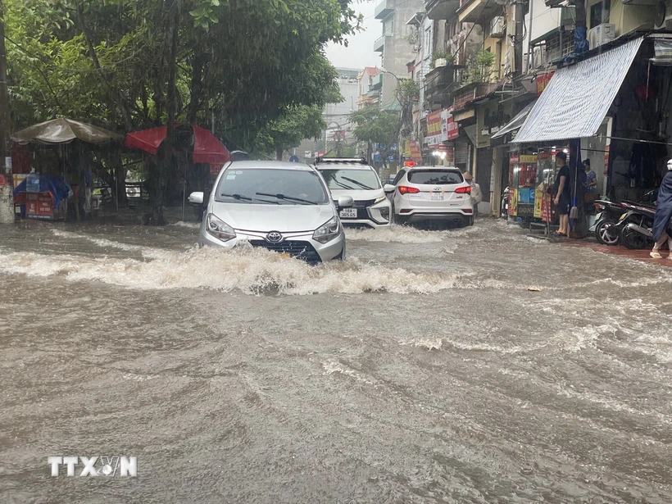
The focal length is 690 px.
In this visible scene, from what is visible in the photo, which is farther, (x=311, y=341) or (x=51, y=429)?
(x=311, y=341)

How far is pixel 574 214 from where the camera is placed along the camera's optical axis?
14.3m

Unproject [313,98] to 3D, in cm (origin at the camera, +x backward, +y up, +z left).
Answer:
(-2511, 562, 83)

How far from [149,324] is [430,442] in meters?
3.23

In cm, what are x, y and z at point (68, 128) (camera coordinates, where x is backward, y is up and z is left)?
(-1644, 297, 642)

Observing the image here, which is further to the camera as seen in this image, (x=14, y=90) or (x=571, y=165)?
(x=14, y=90)

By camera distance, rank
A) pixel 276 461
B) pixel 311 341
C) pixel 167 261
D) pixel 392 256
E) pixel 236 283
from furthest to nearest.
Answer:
pixel 392 256 → pixel 167 261 → pixel 236 283 → pixel 311 341 → pixel 276 461

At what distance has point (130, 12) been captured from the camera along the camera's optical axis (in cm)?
1744

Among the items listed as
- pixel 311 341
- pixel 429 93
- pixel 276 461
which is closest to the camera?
pixel 276 461

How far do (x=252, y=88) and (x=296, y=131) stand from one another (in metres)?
24.0

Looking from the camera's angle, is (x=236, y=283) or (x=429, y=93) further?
(x=429, y=93)

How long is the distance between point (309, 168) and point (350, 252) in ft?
7.92

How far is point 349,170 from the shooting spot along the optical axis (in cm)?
1486

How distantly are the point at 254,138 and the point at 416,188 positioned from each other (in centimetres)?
2086

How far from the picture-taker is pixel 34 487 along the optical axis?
295 centimetres

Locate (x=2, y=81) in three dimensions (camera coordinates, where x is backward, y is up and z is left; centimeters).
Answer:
(-1559, 388, 760)

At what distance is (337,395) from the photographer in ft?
13.6

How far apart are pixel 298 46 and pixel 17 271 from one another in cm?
1206

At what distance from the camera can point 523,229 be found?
1725 centimetres

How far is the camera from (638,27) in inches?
583

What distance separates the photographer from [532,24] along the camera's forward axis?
22109mm

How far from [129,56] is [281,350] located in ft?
46.4

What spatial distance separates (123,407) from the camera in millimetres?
3900
